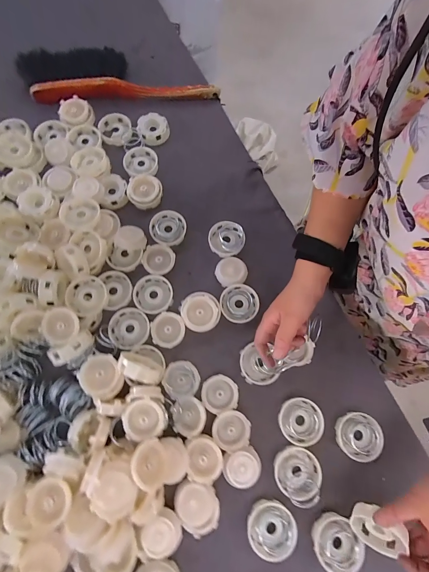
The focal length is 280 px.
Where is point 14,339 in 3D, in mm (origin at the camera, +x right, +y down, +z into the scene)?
(-280, 76, 393)

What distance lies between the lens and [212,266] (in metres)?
0.481

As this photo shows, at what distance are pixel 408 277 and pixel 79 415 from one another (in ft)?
1.412

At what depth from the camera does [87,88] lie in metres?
0.506

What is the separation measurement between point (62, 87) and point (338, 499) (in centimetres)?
78.8

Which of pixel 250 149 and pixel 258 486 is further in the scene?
pixel 250 149

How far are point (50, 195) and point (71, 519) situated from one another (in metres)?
0.457

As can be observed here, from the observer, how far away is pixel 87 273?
0.436m

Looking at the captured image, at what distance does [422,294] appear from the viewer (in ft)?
0.831

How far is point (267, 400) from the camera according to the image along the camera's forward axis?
0.415m

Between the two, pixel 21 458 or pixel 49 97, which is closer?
pixel 21 458

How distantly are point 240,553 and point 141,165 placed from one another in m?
0.607

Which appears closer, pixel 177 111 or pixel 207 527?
pixel 207 527

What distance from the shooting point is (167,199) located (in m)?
0.498

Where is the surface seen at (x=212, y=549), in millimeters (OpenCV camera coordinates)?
(-2, 347, 369)

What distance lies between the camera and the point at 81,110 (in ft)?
1.688

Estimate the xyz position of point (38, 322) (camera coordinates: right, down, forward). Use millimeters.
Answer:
(-257, 53, 411)

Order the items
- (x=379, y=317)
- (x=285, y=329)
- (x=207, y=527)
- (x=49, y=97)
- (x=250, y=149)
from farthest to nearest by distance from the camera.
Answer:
(x=250, y=149) > (x=49, y=97) > (x=379, y=317) > (x=207, y=527) > (x=285, y=329)

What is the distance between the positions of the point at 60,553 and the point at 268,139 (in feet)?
3.700

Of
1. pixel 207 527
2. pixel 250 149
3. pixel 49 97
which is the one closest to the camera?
pixel 207 527

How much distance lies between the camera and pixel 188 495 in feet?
1.179

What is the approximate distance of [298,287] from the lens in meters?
0.334

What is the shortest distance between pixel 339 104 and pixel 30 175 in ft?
1.590
